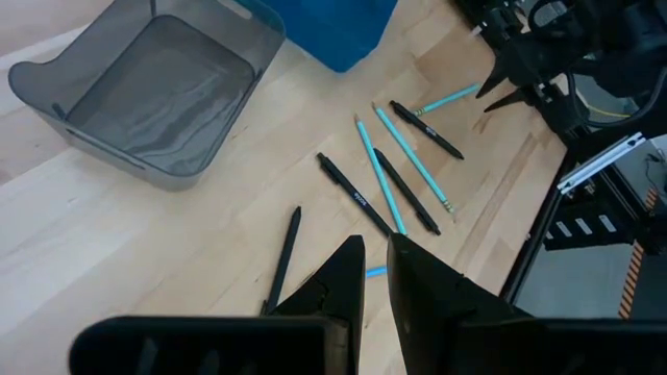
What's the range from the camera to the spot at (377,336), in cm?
38.2 cm
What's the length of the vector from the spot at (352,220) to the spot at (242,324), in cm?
37.3 cm
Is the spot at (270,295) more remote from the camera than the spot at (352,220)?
no
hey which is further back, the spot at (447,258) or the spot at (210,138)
the spot at (447,258)
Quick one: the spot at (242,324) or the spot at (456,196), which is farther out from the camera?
the spot at (456,196)
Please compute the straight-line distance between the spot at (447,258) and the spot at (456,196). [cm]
9.6 cm
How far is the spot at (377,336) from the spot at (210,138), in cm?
28.7 cm
